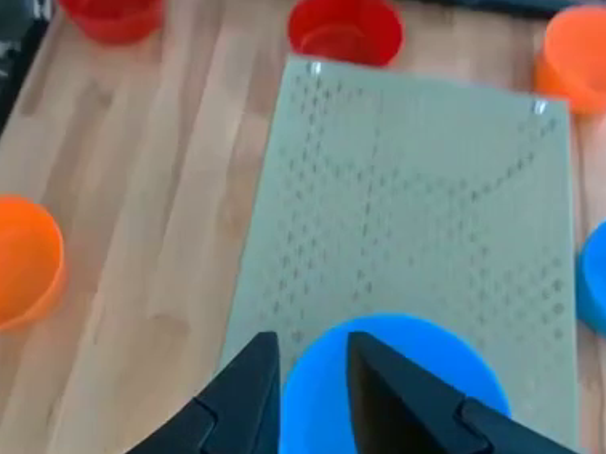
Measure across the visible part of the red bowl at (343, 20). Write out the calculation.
Real size ≈ 12.0 cm
Opposite edges: (291, 14), (402, 33)
Apparent size = √((402 − 291)² + (33 − 14)²) = 113 px
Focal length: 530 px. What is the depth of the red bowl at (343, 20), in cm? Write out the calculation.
Depth = focal length × real size / apparent size = 530 × 12.0 / 113 = 56.3 cm
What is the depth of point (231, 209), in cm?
50.0
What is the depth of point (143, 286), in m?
0.470
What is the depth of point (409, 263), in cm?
34.1
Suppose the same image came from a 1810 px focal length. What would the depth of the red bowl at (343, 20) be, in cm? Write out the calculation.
Depth = focal length × real size / apparent size = 1810 × 12.0 / 113 = 192.2 cm
